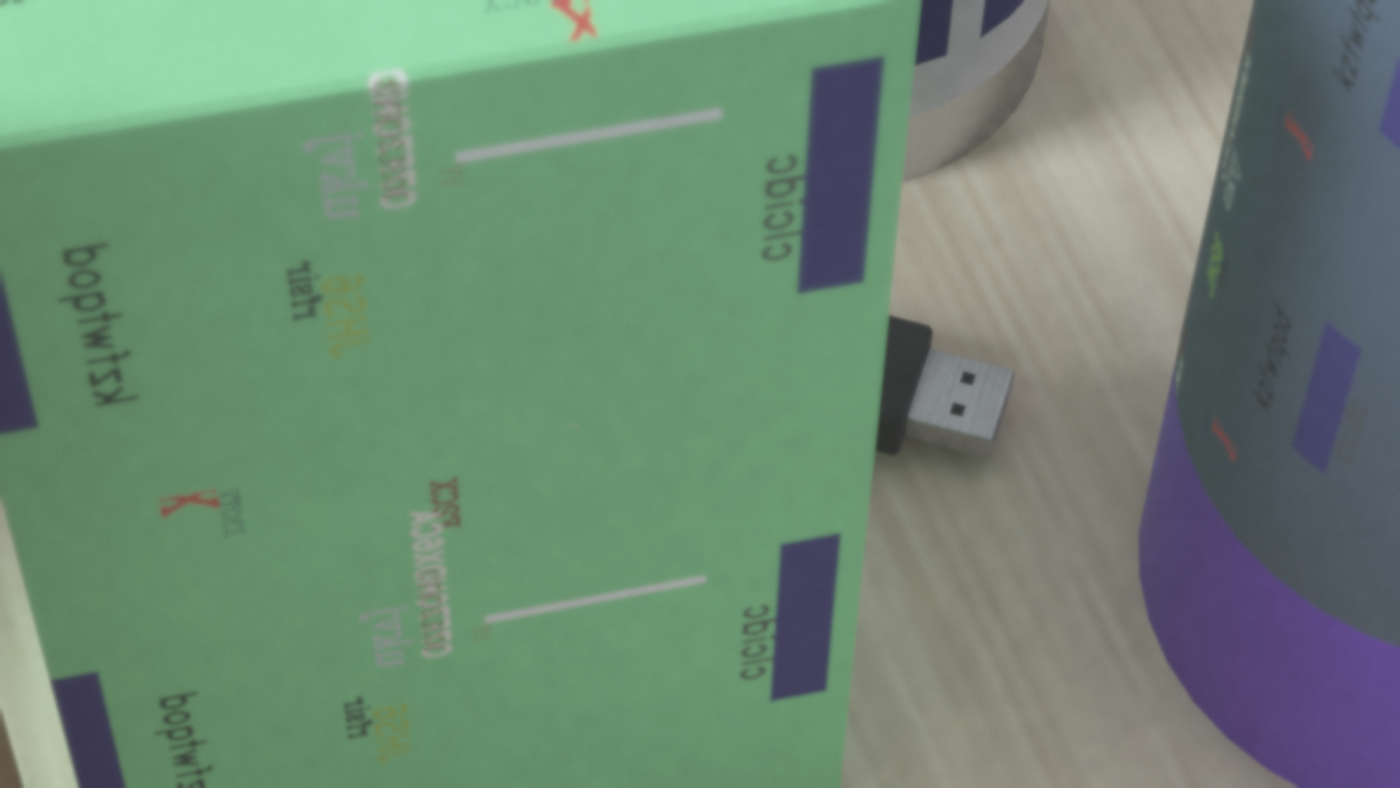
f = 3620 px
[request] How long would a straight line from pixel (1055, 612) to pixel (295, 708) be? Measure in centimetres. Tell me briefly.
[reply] About 11.4 centimeters, straight-line.
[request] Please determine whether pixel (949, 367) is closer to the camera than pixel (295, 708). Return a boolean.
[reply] False
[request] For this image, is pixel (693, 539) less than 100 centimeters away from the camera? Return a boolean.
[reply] True
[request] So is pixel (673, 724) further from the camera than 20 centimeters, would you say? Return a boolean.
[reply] True
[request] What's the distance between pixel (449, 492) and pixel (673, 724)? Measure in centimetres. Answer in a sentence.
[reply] It comes to 6.3 centimeters.
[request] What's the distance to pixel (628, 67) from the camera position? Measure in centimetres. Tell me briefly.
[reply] Close to 32.4 centimeters.
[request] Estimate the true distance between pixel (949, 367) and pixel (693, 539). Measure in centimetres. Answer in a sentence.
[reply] They're about 10.0 centimeters apart.
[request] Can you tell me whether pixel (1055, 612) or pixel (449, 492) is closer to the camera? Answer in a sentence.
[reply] The closer one is pixel (449, 492).
